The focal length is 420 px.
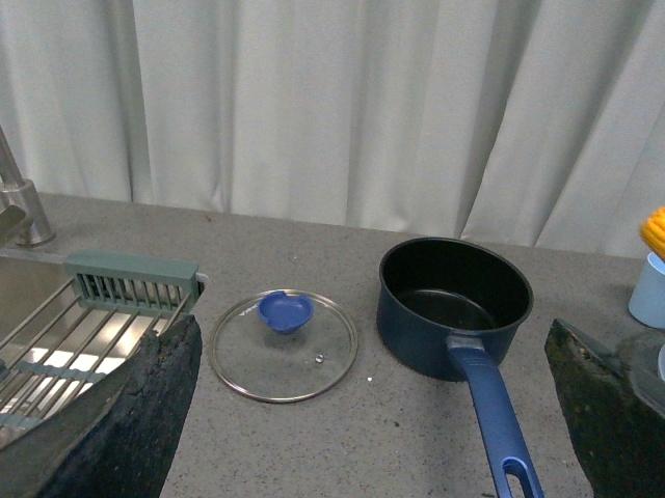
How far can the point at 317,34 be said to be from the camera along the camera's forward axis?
0.552 m

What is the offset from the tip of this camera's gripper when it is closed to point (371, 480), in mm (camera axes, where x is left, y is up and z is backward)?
(-23, -174, -249)

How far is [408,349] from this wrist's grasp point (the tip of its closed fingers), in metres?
0.356

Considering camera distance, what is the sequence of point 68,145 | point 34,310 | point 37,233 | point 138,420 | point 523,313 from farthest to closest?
point 68,145, point 37,233, point 34,310, point 523,313, point 138,420

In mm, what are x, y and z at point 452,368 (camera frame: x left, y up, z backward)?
(-124, -117, -426)

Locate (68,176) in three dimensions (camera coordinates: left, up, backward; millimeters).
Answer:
(475, 142, -740)

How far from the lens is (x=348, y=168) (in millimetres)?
660

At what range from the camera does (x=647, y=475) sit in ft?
0.233

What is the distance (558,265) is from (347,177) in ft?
1.191

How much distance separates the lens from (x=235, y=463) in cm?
35.8

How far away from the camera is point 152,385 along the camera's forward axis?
7.5 cm

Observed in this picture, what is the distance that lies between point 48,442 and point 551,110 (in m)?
0.652

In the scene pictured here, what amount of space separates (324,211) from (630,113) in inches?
17.82

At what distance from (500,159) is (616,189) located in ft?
0.599

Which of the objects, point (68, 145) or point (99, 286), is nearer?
point (99, 286)

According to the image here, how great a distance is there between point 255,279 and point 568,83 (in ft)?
1.652

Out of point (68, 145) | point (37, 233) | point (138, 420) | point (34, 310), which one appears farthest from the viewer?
point (68, 145)

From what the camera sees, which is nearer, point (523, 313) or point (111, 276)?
point (523, 313)

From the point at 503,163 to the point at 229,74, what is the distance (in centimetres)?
42.5

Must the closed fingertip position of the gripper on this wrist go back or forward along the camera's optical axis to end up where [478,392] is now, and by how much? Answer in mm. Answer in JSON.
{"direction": "forward", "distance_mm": 218}

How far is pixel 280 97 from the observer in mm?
611

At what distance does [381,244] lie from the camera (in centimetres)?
67.4

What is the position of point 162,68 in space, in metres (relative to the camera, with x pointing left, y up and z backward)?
(0.244, 0.270, -0.594)

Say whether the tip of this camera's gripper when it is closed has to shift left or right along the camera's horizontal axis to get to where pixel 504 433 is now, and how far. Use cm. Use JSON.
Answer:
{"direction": "right", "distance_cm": 11.0}

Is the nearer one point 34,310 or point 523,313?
point 523,313

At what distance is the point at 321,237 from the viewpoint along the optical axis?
2.239 feet

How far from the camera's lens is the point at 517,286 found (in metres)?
0.473
